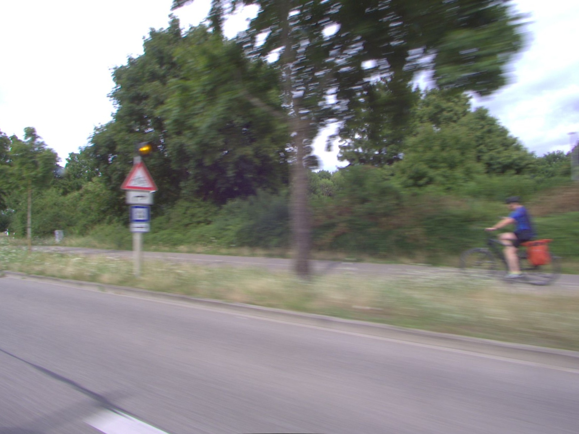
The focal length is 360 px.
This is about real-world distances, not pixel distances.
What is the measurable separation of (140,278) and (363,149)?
110ft

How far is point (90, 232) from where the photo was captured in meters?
25.5

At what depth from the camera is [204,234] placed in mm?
16870

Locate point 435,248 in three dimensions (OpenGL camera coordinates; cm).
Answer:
(462, -95, -1135)

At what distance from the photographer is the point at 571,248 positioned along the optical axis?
9557mm

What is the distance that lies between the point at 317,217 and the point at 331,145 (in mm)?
4000

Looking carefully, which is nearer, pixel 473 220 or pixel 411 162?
pixel 473 220

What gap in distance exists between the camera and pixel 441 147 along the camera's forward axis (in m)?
24.6

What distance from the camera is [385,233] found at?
12.5 m

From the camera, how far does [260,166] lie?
17822 mm

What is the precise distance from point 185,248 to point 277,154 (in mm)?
8039

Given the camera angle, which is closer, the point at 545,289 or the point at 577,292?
the point at 577,292

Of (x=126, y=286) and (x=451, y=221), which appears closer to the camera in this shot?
(x=126, y=286)

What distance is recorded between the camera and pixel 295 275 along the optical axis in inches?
292

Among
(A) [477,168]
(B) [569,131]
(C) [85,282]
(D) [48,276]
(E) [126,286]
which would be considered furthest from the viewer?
(A) [477,168]

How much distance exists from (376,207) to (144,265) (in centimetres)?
838

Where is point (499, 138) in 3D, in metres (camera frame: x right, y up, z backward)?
(15.18, 5.44, -26.11)

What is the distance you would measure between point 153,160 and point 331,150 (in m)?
9.92

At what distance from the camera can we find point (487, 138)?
1058 inches

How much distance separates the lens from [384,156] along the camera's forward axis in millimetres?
35755

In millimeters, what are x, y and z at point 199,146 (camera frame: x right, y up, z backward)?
(-2936, 2227, -11589)

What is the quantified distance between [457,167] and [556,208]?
13165 millimetres

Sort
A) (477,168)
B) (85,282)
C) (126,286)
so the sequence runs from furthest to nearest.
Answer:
(477,168)
(85,282)
(126,286)
